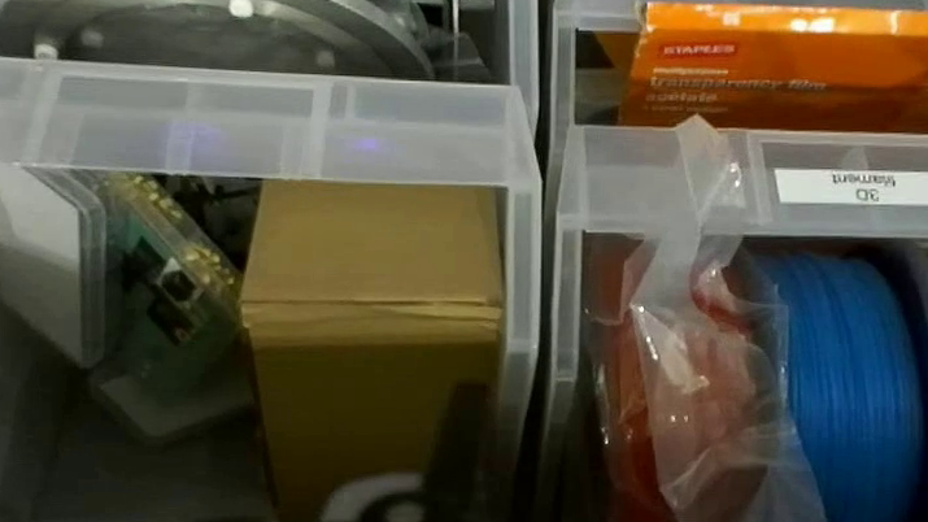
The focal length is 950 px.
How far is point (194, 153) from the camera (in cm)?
36.0
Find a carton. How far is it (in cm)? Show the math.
Pixel: (377, 288)
Endpoints: (251, 351), (500, 351)
Size in the image = 500 − 251 = 249 px
Physical size ≈ 9.6 cm
Distance = focal length × physical size / size in the image = 950 × 9.6 / 249 = 36.6 cm
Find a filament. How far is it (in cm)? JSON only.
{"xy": [853, 408], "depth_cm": 42.0}
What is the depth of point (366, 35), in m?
0.421
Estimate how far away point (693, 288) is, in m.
0.374
